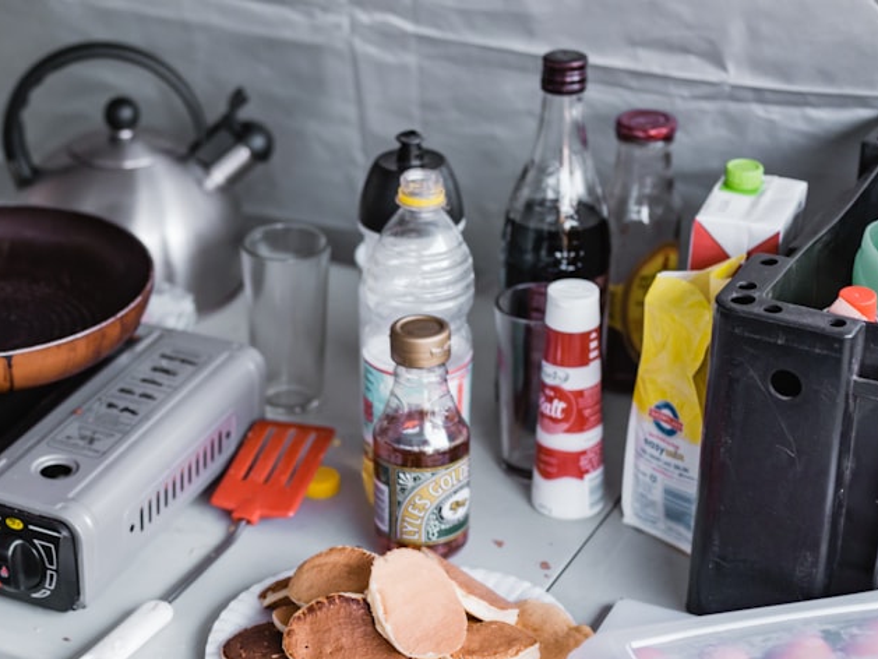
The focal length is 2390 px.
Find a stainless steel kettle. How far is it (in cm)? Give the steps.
Pixel: (148, 173)
Opposite edges: (17, 84), (240, 240)
Apparent span = √((240 - 17)² + (240 - 84)²) = 272 px
True span ≈ 22.3 cm
Depth = focal length · true span / apparent span = 2390 · 22.3 / 272 = 195.9 cm
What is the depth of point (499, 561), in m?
1.659
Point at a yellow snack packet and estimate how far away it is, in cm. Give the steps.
Pixel: (672, 404)
Opposite edges: (655, 535), (688, 272)
Apparent span = √((688 - 655)² + (535 - 272)²) = 265 px
True span ≈ 17.9 cm
Depth = focal length · true span / apparent span = 2390 · 17.9 / 265 = 161.4 cm
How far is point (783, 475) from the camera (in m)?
1.491
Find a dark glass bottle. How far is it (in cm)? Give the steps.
Pixel: (559, 191)
Opposite edges: (564, 49), (606, 353)
Apparent span = √((606 - 564)² + (353 - 49)²) = 307 px
True span ≈ 22.4 cm
Depth = focal length · true span / apparent span = 2390 · 22.4 / 307 = 174.4 cm
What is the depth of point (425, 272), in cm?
171.3
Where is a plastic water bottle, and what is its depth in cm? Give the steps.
Pixel: (415, 288)
Opposite edges: (370, 497), (432, 171)
Apparent span = √((432 - 370)² + (497 - 171)²) = 332 px
True span ≈ 23.8 cm
Depth = focal length · true span / apparent span = 2390 · 23.8 / 332 = 171.3 cm
